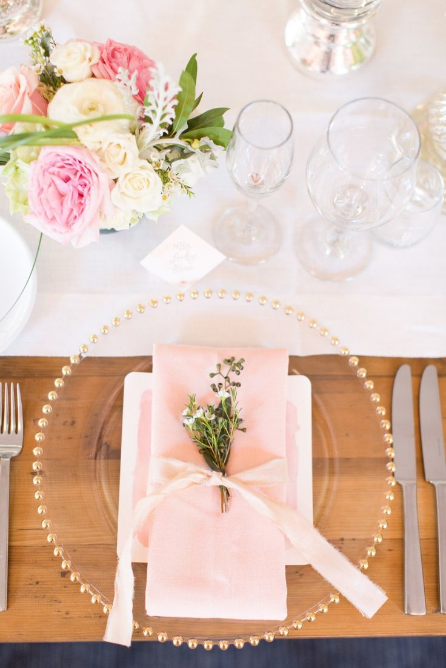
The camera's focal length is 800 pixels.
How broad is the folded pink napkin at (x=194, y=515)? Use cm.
11.6 cm
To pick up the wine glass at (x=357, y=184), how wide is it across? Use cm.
9.5 cm
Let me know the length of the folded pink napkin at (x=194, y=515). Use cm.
22.9 cm
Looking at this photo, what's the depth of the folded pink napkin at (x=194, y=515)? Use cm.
69.4 cm
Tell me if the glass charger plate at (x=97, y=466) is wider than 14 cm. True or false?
true
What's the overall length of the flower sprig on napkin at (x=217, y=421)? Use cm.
13.2 cm
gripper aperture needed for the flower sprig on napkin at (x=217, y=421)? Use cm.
5.0 cm
